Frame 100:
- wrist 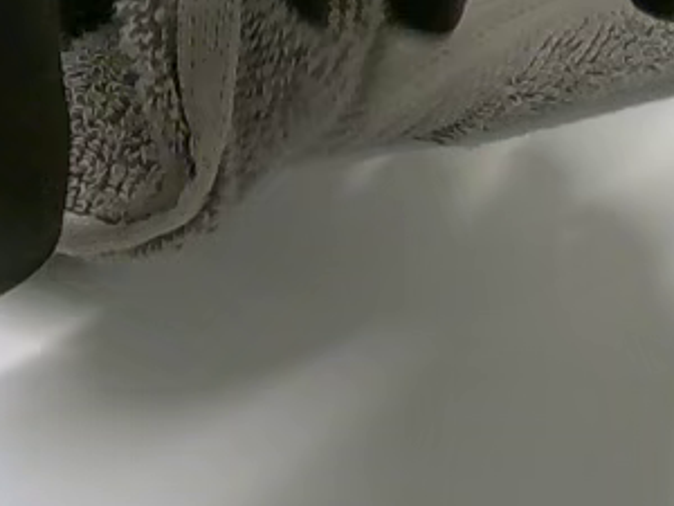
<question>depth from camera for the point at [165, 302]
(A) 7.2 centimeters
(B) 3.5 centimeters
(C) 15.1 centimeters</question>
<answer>C</answer>
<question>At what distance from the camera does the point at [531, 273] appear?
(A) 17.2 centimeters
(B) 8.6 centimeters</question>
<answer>A</answer>
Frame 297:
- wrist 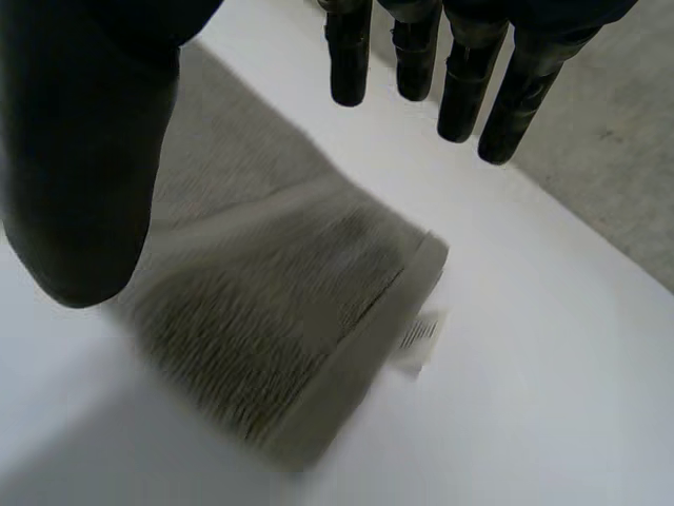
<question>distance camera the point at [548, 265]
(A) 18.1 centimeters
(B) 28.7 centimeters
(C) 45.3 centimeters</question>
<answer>C</answer>
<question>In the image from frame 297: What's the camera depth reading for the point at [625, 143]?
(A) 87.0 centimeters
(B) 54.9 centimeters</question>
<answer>B</answer>
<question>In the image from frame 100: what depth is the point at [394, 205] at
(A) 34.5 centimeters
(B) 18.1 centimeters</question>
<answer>B</answer>
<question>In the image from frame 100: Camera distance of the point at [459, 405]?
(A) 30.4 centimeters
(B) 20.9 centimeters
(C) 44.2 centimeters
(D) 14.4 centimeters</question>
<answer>D</answer>
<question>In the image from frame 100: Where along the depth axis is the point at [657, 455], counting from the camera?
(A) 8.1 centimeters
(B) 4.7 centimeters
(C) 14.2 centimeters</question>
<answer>C</answer>
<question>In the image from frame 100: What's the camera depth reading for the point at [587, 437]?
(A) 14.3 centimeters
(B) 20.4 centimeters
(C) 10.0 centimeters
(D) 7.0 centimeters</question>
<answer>A</answer>
